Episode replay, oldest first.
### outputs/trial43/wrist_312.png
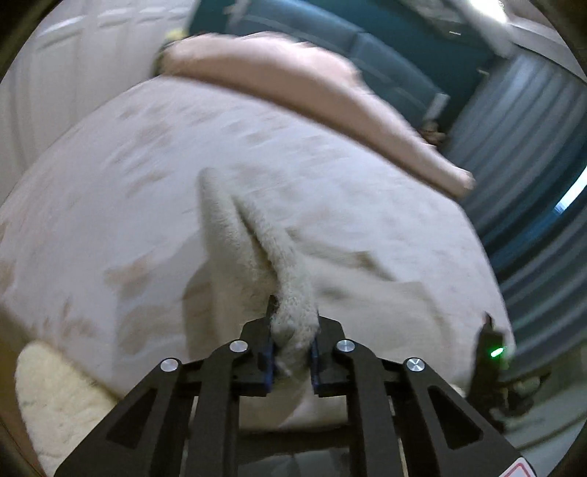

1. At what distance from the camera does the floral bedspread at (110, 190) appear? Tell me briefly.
I'd say 25.3cm.
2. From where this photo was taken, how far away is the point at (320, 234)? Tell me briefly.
40.0cm, roughly.
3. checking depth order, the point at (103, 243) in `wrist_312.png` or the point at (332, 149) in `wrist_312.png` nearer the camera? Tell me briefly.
I'd say the point at (103, 243) in `wrist_312.png`.
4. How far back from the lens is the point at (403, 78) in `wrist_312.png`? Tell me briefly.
The point at (403, 78) in `wrist_312.png` sits about 140.6cm away.
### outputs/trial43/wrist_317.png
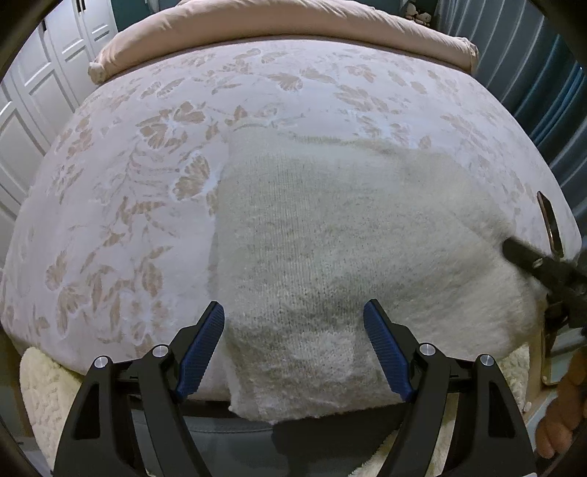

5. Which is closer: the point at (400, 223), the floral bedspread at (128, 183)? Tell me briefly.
The nearer one is the point at (400, 223).
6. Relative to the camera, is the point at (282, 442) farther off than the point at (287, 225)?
Yep.
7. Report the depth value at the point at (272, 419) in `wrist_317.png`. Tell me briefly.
The camera is 10.1cm from the point at (272, 419) in `wrist_317.png`.
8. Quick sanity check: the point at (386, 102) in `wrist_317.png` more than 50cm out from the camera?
Nope.
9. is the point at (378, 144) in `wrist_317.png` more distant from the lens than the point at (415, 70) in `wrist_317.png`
Nope.
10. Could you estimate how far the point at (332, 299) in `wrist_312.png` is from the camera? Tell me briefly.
Approximately 32.7cm.
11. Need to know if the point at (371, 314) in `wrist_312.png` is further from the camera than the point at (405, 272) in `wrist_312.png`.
Nope.
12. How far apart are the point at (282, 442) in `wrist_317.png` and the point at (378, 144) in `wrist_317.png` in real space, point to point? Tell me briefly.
Estimated: 30.3cm.
